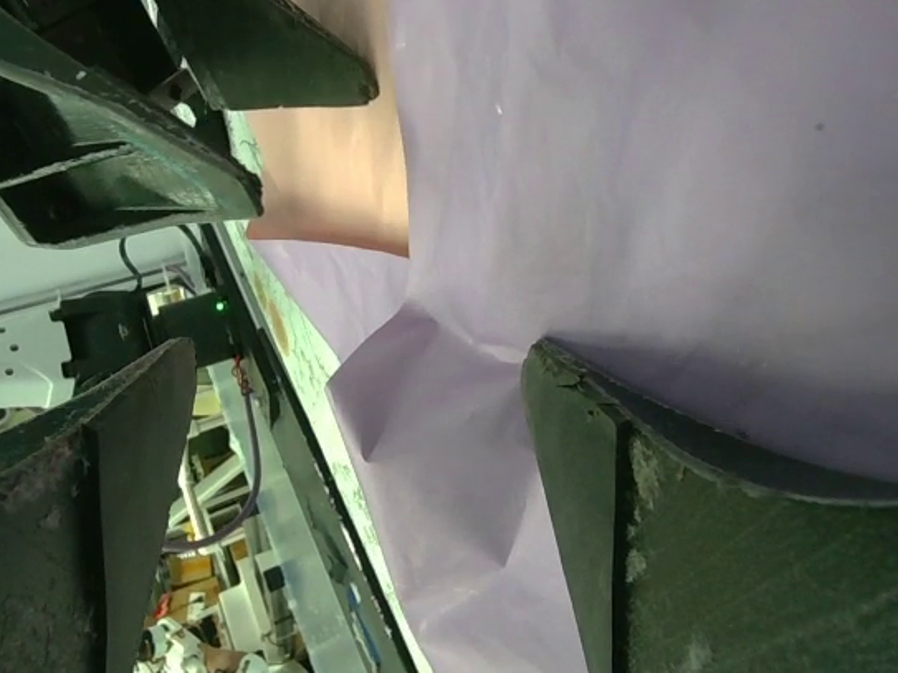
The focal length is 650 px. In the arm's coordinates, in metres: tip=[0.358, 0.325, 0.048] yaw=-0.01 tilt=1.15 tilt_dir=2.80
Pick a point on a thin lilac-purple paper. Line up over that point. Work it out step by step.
Thin lilac-purple paper: at (645, 68)
Spot straight below the gripper: (481, 316)
Error right in the picture ~ 0.032 m
Error up in the picture ~ 0.069 m
Picture right, in the arm's axes = (cos(yaw), sin(yaw)) = (cos(-0.01), sin(-0.01)) = (1.000, -0.010)
Picture up, in the arm's axes = (-sin(yaw), cos(yaw)) = (0.010, 1.000)
Move = error right * picture right + error up * picture up = 0.032 * (1.000, -0.010) + 0.069 * (0.010, 1.000) = (0.033, 0.069) m
Goal = tip + move = (0.358, 0.325) + (0.033, 0.069) = (0.391, 0.394) m
Length of the move = sqrt(0.033**2 + 0.069**2) = 0.076 m
Lined up before the move (within 0.02 m)? 0.076 >= 0.02, so no
